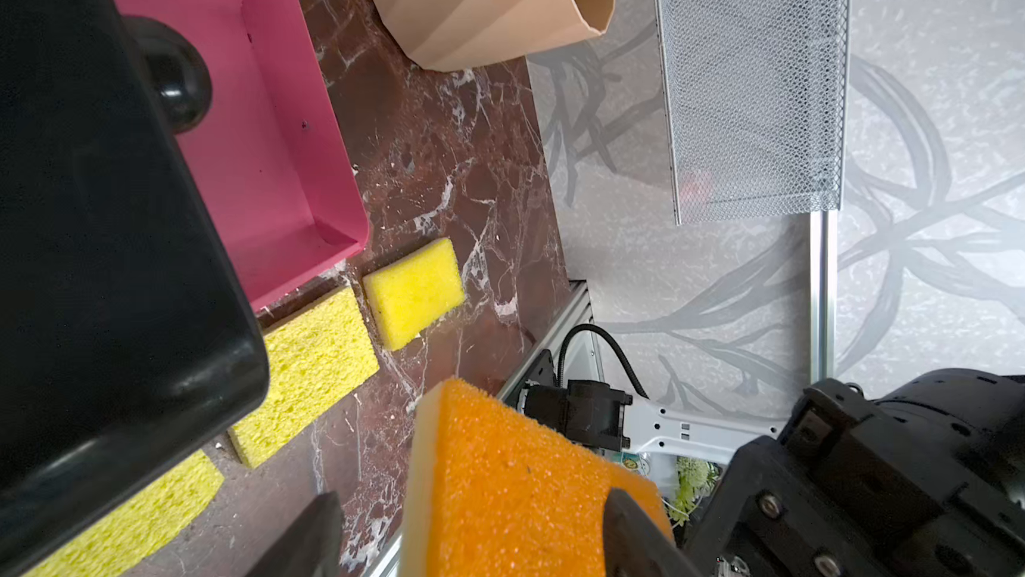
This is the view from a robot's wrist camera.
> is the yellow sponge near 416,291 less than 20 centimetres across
yes
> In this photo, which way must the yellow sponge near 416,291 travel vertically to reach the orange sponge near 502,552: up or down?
down
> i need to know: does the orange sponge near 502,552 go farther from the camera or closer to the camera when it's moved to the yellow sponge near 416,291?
farther
